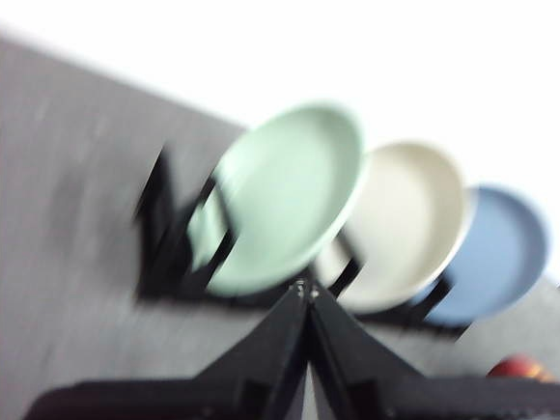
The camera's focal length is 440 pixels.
Going 100 mm along the direction the fingers point: short of the green plate @ [282, 196] still? Answer yes or no. yes
how to center the jaws on the apple @ [518, 368]? left or right, up or down, how much
Roughly is fine. Reply in plain English. Translate 212 mm to the right and 238 mm down.
The apple @ [518, 368]: still ahead of the fingertips after they advance 100 mm in the direction they face? Answer yes or no. yes
is the green plate @ [282, 196] on the gripper's right side
Answer yes or no. no
